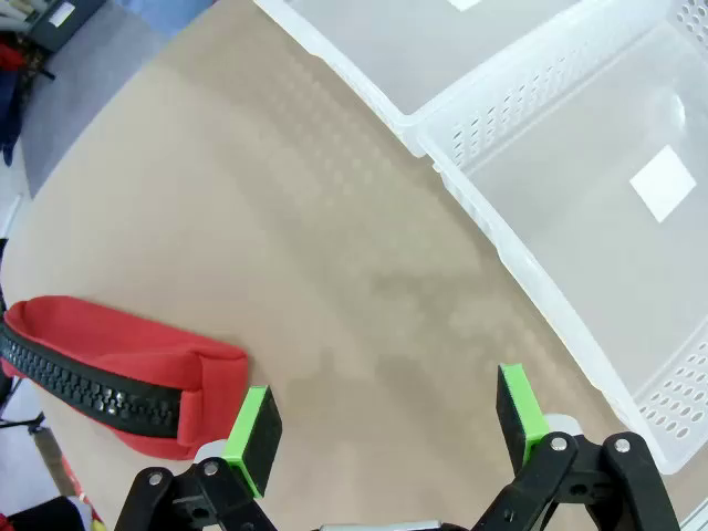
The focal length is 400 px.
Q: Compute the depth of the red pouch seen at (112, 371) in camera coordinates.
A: 17.9 cm.
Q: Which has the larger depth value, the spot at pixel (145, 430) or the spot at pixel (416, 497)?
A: The spot at pixel (416, 497) is the more distant one.
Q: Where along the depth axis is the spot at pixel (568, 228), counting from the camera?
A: About 22.5 cm from the camera.
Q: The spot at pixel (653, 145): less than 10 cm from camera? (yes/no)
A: no
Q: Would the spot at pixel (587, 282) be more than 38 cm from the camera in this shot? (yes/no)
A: no
